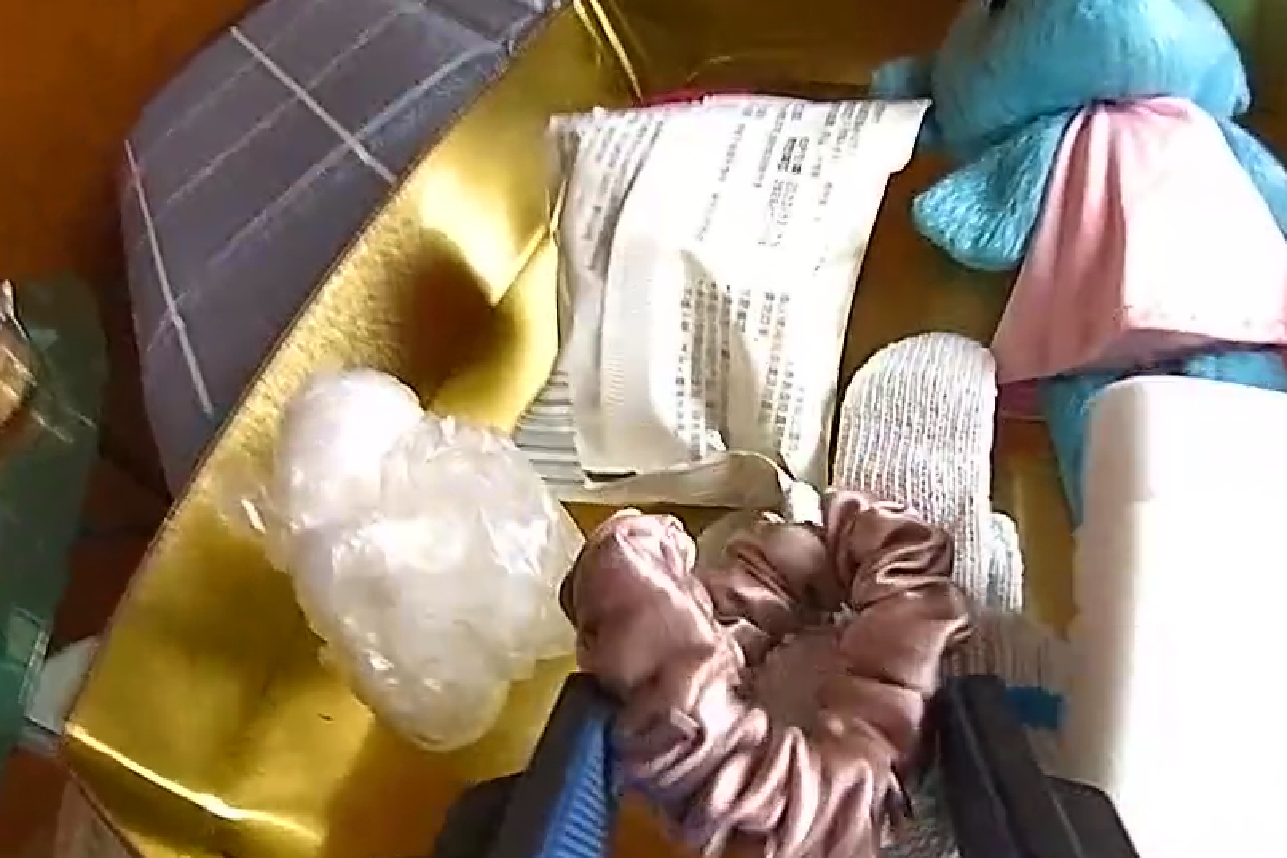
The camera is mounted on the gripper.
Query: Which way does the mauve satin scrunchie slide in the picture if it's pulled toward the white block at (1263, 617), right or left?
(1) left (2) right
Result: 2
Query: Relative to the blue teddy, is steering to the left a move toward or away from it?
(1) away from (2) toward
Result: 1
Query: Suppose the frame were flipped horizontally; would the mauve satin scrunchie then be leftward of the blue teddy?
(1) no (2) yes
Result: 1
Query: If the white block at (1263, 617) and the blue teddy were slid sideways until both sat on one line of sight from the camera, which would be hidden behind the other, the blue teddy or the white block at (1263, 617)?
(1) the blue teddy (2) the white block
Result: 1
Query: Which side of the white packet at (724, 283), left or right in the image, would need padding to protect it from a sideways knock against the white block at (1263, 617)?
(1) left (2) right
Result: 2
Query: If the mauve satin scrunchie were picked up and set down right beside the blue teddy, would it have moved mostly toward the camera or away from the camera?
(1) away from the camera (2) toward the camera
Result: 1
